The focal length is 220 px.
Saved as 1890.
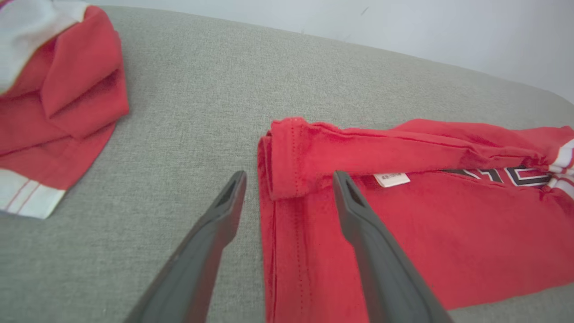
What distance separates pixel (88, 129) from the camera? 12.8 cm
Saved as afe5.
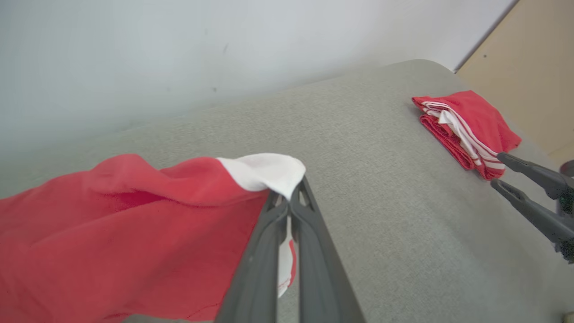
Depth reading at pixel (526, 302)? 26.0 cm
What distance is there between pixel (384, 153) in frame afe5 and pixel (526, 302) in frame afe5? 25.7 cm
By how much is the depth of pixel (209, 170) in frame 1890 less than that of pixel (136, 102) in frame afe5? 25.2 cm
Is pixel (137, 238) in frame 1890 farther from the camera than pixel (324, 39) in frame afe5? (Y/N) N
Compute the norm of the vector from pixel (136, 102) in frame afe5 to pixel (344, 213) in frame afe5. 40.3 cm
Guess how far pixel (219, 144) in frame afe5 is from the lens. 28.4 cm
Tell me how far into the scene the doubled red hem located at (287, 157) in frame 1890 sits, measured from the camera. 10.8 cm
